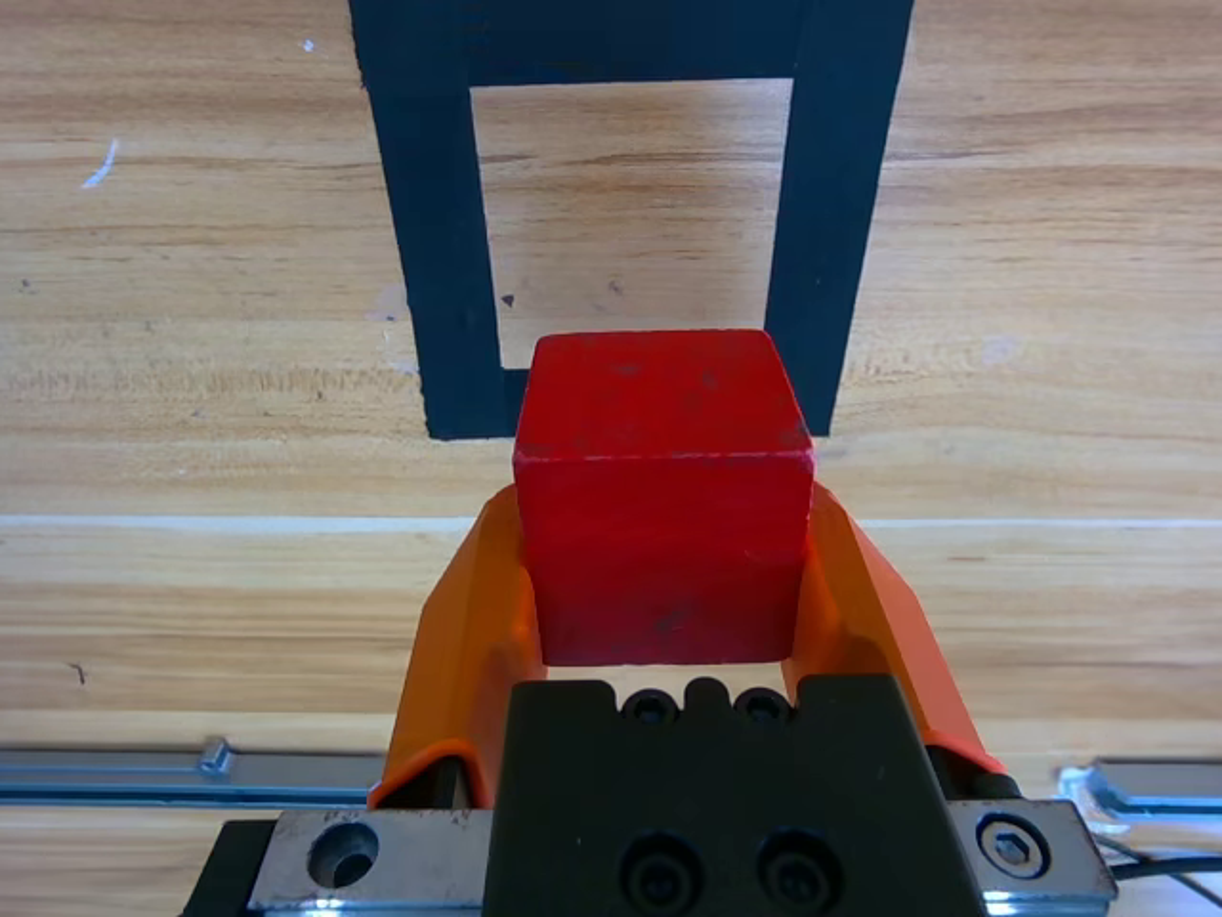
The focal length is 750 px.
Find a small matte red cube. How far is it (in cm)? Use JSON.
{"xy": [663, 453], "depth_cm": 9.7}
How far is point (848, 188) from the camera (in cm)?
15.4
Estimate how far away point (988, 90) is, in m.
0.143
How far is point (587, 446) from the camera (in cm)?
10.0
